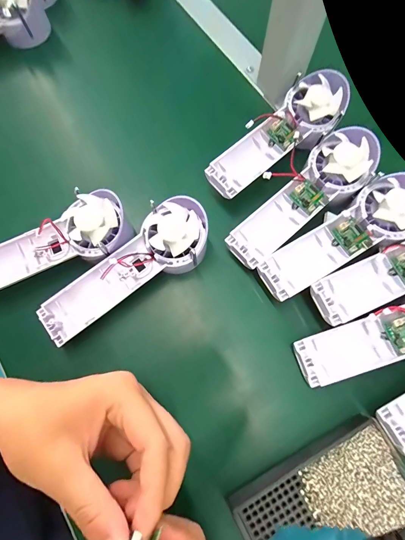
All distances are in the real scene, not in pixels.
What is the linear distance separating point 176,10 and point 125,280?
1.455 feet

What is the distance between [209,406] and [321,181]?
0.258m

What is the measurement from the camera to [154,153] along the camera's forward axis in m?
0.665

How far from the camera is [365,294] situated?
263mm

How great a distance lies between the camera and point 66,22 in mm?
425

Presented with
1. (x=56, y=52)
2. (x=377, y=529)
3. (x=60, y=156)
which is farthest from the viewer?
(x=60, y=156)

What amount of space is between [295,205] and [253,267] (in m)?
0.083

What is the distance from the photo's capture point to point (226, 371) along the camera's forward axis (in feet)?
0.977

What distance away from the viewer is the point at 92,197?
272mm

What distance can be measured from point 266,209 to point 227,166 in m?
0.061

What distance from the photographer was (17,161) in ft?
1.498

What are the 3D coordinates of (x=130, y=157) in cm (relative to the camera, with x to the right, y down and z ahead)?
(-15.5, -24.2, 62.9)

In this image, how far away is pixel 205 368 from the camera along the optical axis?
30.1 cm

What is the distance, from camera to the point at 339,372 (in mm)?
258

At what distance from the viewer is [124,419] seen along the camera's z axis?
6.83 inches

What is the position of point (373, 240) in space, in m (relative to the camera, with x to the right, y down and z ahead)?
(0.164, -0.028, 0.280)

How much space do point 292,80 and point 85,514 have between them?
16.19 inches

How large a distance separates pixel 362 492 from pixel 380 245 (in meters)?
0.208

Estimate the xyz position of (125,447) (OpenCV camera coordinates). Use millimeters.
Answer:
(-54, 126, 207)

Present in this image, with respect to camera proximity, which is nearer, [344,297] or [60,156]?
[344,297]

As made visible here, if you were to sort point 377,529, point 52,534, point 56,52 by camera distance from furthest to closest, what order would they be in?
point 56,52, point 52,534, point 377,529

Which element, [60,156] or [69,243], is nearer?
[69,243]
